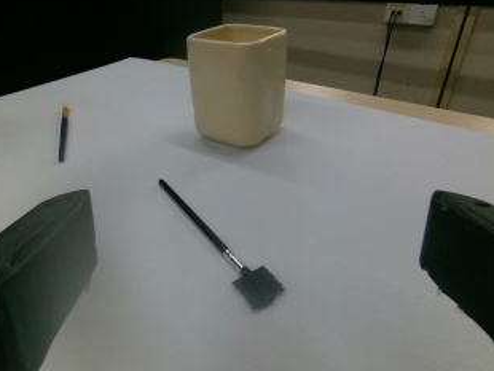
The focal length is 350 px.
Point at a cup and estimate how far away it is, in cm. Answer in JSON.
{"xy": [236, 83], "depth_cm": 32.5}
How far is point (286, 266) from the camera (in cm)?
23.2
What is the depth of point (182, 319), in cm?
20.2
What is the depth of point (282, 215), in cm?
27.7
